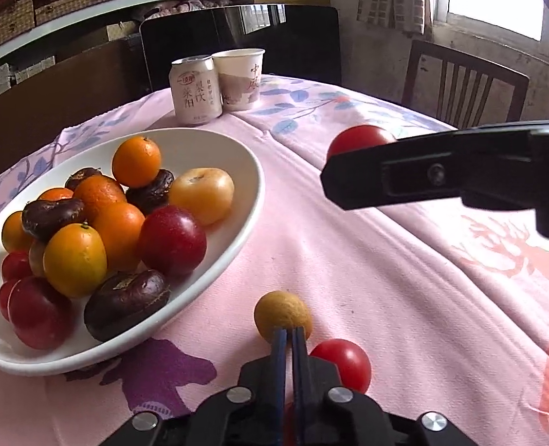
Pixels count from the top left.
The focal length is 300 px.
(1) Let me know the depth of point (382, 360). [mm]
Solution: 128mm
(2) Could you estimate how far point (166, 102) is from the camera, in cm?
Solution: 47.0cm
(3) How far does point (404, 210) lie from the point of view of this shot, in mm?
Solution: 213mm
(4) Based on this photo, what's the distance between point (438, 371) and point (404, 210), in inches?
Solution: 5.0in
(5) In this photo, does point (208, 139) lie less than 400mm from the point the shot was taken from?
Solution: yes
